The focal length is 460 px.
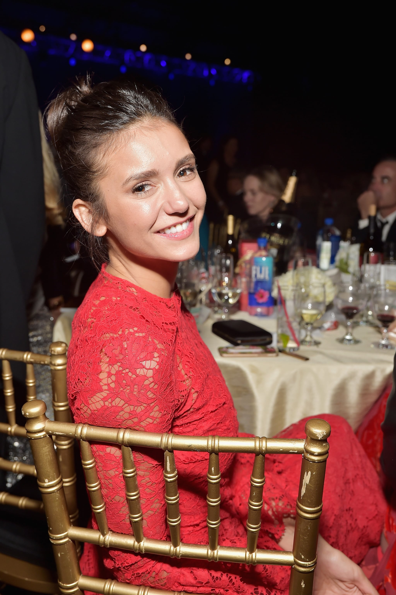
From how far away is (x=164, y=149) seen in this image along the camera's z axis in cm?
90

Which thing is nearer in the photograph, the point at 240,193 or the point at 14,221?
the point at 14,221

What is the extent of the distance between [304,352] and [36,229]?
1.06 meters

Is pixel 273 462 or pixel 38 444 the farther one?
pixel 273 462

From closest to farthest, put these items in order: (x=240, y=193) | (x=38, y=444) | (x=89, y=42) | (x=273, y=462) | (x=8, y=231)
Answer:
(x=38, y=444) → (x=273, y=462) → (x=8, y=231) → (x=240, y=193) → (x=89, y=42)

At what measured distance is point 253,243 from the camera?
2.14m

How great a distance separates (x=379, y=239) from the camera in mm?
2869

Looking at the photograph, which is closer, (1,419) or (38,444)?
(38,444)

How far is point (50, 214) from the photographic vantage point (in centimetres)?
216

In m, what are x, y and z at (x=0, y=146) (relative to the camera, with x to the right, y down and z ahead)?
(-0.67, -0.51, 1.54)

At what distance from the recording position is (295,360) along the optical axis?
1.46m

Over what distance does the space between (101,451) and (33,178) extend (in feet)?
3.96

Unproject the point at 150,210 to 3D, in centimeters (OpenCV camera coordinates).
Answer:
(-9, -17, 88)

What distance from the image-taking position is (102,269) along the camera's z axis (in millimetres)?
1020

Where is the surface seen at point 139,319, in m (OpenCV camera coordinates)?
(-0.10, 0.04, 0.82)

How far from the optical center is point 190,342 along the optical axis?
1008mm

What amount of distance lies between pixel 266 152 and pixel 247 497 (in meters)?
7.67

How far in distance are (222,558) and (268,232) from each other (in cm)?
187

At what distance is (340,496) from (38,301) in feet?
4.77

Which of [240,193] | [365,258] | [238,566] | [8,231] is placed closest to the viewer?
[238,566]

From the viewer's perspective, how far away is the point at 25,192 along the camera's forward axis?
164 cm

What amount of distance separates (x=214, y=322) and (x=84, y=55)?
22.7 ft

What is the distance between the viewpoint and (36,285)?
203 cm
